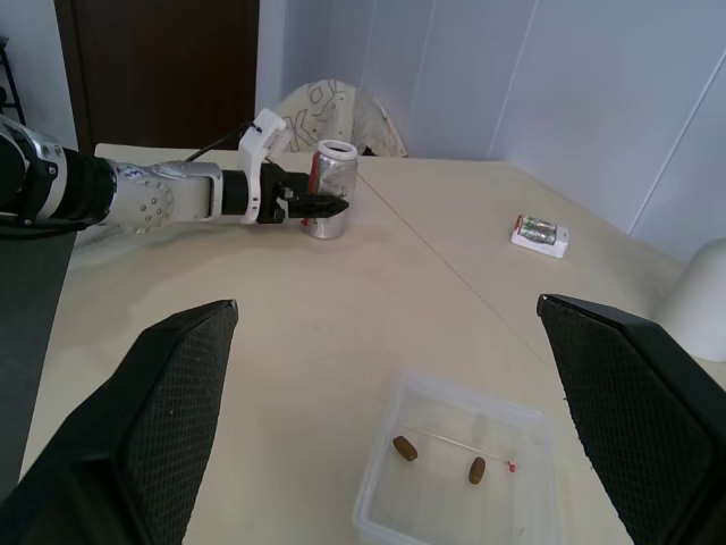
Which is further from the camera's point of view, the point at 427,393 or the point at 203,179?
the point at 203,179

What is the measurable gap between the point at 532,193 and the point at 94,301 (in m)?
0.708

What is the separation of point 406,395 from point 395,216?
0.328 meters

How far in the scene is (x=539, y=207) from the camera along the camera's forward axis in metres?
0.754

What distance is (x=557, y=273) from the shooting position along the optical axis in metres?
0.560

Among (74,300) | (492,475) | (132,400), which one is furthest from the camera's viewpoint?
(74,300)

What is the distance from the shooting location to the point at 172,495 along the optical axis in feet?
0.219

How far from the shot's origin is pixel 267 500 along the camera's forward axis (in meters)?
0.251

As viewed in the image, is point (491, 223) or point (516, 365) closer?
point (516, 365)

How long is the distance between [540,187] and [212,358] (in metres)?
0.858

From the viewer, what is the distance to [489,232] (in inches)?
24.93

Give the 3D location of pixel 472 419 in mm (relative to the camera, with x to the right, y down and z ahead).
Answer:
(83, 107, 327)

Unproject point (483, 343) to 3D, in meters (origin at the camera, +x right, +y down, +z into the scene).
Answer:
(0.115, 0.065, 0.413)

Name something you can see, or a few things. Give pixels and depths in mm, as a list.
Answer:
- box (455, 478): 287 mm
- jar (331, 191): 504 mm

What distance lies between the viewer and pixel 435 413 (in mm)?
328

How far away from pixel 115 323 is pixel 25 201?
0.107 meters

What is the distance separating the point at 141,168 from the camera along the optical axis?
0.388 m

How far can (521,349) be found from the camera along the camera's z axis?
0.413 m
